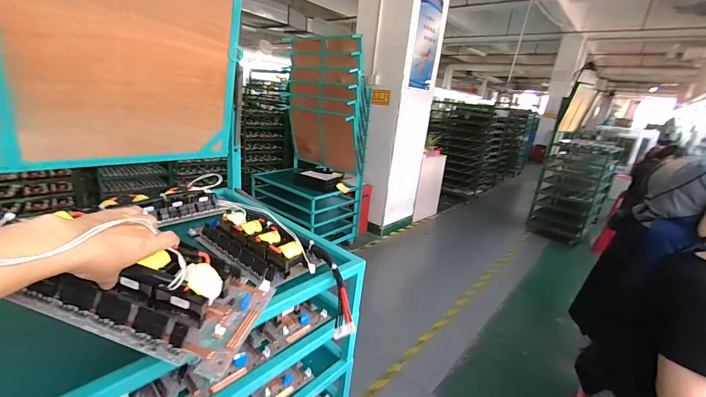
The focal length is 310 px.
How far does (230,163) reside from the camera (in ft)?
2.962

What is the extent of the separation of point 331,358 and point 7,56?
794 millimetres

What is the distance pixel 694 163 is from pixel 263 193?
2752 millimetres

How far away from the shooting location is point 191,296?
335 mm

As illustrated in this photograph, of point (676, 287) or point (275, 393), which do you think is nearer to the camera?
point (275, 393)

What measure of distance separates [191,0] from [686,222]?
1950 millimetres

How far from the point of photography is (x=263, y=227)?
0.637m

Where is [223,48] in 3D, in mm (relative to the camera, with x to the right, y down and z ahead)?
(-310, -359, 751)

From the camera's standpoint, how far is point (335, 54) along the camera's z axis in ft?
8.018

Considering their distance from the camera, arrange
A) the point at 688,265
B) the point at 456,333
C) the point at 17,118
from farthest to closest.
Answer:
the point at 456,333
the point at 688,265
the point at 17,118

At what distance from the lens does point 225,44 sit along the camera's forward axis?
2.458 feet

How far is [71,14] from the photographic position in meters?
0.551

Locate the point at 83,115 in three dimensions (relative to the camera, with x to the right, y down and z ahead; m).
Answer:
(-0.546, -0.169, 0.637)

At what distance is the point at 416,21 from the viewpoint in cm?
255.0

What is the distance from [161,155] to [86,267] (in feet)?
1.978

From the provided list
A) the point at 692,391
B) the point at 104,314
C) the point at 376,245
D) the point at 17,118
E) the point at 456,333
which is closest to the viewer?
the point at 104,314

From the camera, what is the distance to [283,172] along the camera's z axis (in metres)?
2.762

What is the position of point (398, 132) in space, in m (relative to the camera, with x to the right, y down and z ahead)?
(0.406, -0.596, 2.830)

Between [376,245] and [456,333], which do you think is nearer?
[456,333]

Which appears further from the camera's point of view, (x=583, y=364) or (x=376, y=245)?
(x=376, y=245)

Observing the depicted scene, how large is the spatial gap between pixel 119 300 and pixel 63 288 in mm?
60

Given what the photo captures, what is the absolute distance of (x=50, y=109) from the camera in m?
0.593

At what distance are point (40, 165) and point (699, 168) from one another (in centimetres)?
216.3
